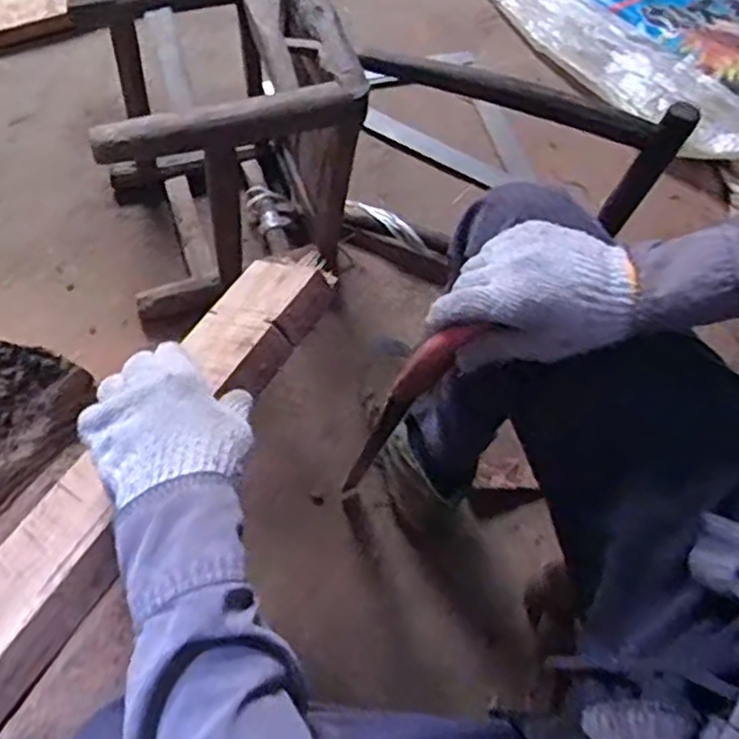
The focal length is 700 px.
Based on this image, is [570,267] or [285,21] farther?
[285,21]

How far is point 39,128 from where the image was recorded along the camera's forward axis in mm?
1080

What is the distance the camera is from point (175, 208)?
103.4 centimetres

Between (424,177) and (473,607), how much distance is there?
2.151 ft

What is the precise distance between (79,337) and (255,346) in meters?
0.493

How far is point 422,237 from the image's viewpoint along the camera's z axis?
107.6 centimetres

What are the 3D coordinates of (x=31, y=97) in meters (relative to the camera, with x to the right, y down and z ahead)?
(-0.581, -0.465, 1.079)

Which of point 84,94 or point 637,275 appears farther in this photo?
point 84,94

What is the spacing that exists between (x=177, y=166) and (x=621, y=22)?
854 millimetres

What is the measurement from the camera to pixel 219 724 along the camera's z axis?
36.1 cm

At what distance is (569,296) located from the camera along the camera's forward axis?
1.644 ft

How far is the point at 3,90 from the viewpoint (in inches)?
42.05

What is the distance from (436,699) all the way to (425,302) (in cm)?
52.2

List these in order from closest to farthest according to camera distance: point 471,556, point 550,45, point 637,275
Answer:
1. point 637,275
2. point 471,556
3. point 550,45

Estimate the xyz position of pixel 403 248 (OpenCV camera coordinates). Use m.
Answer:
(0.051, -0.193, 1.094)

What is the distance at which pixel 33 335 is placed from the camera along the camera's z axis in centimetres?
96.0

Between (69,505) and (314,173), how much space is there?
574 mm

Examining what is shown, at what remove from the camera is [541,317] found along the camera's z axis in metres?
0.508

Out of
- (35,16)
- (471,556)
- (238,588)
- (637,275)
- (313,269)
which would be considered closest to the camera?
(238,588)

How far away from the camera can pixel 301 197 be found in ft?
3.325

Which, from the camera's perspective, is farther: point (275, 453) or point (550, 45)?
point (550, 45)

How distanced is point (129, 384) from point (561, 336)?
0.310 meters

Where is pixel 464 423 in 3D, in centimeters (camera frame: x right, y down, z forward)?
(9.5, 5.2, 76.3)
